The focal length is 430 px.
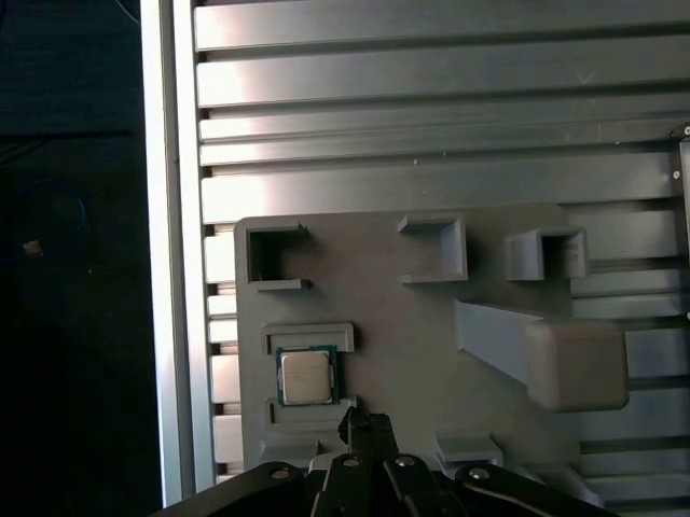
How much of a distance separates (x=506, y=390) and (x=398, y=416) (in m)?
0.072

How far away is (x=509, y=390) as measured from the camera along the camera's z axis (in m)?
0.276

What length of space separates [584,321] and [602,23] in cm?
25.4

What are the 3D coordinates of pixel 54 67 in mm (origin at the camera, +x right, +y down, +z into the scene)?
(-806, -546, 1168)

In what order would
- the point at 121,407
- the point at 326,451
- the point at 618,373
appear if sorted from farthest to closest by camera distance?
1. the point at 121,407
2. the point at 326,451
3. the point at 618,373

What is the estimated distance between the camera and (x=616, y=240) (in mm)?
285

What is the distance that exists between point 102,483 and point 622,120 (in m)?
1.377

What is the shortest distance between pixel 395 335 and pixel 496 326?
82mm

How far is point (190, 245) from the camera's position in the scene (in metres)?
0.287

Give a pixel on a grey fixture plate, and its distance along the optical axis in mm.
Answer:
[410, 354], 277 mm

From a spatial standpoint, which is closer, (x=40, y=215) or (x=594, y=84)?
(x=594, y=84)

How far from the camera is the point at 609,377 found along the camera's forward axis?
13.7 centimetres

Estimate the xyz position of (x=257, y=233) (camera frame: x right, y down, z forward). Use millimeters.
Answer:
(-52, -18, 253)

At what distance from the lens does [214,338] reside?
286 millimetres

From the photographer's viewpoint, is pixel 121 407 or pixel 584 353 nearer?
pixel 584 353

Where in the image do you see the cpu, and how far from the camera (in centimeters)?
(307, 377), 26.4 centimeters

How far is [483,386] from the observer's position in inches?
10.88

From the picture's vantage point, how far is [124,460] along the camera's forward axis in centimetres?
113.4

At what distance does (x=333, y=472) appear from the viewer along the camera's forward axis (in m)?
0.103
